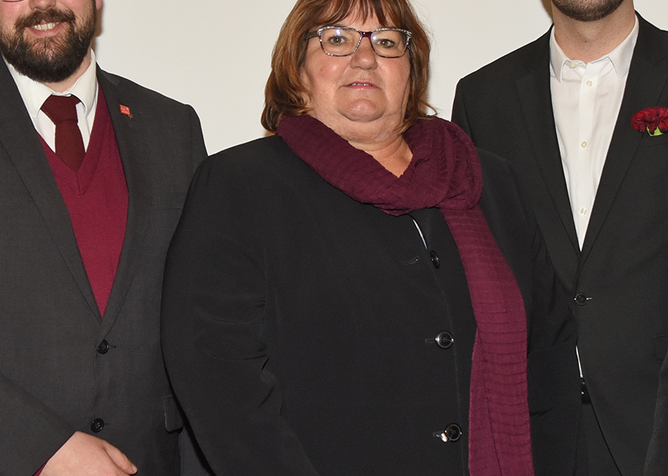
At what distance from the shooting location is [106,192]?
238 centimetres

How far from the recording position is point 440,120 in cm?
241

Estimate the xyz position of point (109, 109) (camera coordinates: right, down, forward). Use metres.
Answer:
(-0.54, -0.31, 2.50)

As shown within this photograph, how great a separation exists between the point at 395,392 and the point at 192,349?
0.40 meters

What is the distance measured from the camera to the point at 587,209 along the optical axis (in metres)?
2.79

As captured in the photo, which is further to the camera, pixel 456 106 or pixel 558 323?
pixel 456 106

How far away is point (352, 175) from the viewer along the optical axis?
2.17 meters

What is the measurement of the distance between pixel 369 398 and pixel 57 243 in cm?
74

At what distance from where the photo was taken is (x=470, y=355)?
7.17 feet

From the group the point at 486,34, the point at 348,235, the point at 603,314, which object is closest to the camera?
the point at 348,235

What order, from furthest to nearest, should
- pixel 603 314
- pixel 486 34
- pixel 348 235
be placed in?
pixel 486 34 > pixel 603 314 > pixel 348 235

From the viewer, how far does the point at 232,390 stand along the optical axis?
2.02 m

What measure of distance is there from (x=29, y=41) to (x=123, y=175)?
37cm

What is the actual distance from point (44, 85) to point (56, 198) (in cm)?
32

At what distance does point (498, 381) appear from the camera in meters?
2.18

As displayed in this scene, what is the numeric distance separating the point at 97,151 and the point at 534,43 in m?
1.35

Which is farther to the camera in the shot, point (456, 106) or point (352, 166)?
point (456, 106)

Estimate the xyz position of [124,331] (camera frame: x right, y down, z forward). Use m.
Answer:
(-0.46, 0.20, 2.28)

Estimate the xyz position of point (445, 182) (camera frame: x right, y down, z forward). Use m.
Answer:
(0.23, -0.12, 2.25)

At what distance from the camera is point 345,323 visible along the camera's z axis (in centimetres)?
210

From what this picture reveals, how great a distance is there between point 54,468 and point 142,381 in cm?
30

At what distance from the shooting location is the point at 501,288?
7.27ft
